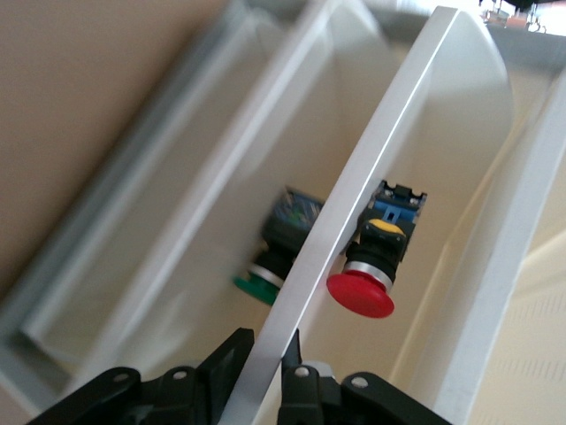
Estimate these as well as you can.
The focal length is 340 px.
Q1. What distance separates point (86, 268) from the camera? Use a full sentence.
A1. Point (86, 268) is at a depth of 0.192 m.

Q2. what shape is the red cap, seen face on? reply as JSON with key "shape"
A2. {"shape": "round"}

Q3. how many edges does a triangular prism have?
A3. A triangular prism has nine edges.

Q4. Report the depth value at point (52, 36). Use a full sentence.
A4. The camera sees point (52, 36) at a depth of 0.159 m.

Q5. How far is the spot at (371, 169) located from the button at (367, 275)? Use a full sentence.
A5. The button at (367, 275) lies at a distance from the spot at (371, 169) of about 0.057 m.

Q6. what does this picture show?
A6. A gripper's view of a divided white bin holding a red push button and a green one in separate slots.

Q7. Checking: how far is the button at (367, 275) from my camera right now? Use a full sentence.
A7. Measured from the camera, the button at (367, 275) is 0.181 m away.

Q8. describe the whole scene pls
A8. A pale bin split by upright dividers is seen at a tilt, with black gripper fingers at the bottom edge. Two push-button switches lie in separate compartments, one with a red cap and one with a green cap. There's a plain brown surface off to the left.

